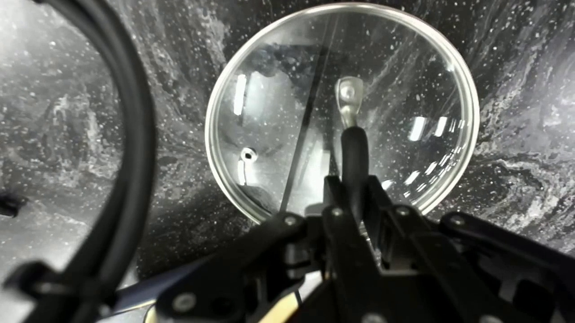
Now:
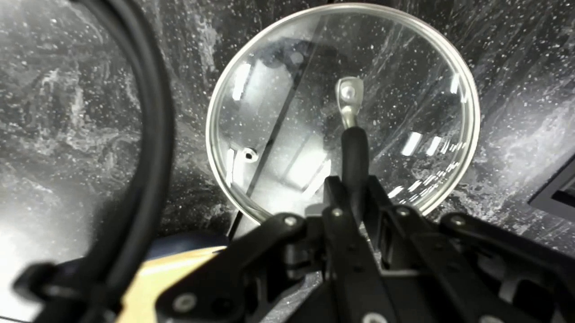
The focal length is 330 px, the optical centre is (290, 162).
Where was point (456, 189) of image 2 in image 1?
[523, 161]
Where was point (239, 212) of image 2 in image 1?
hidden
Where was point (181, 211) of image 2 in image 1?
[217, 227]
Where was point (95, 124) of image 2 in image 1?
[114, 148]
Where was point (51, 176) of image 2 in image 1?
[81, 208]
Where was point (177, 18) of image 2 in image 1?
[178, 16]
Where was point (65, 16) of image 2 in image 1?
[63, 36]
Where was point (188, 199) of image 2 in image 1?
[222, 213]
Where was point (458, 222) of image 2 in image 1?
on the gripper
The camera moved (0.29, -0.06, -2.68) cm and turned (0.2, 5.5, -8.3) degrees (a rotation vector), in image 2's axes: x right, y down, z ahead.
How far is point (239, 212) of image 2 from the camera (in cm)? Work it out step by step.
Match in image 1: hidden, so can't triangulate
Depth by eye ≈ 28.3 cm
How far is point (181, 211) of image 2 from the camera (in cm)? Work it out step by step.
Match in image 1: (217, 227)
Lens distortion: small
With the camera's turn undone = (217, 227) rotated by (-0.2, -5.5, 8.3) degrees = (174, 216)
Parallax in x = 174 − 181 = -7 px, too small to triangulate
Depth by eye ≈ 28.2 cm
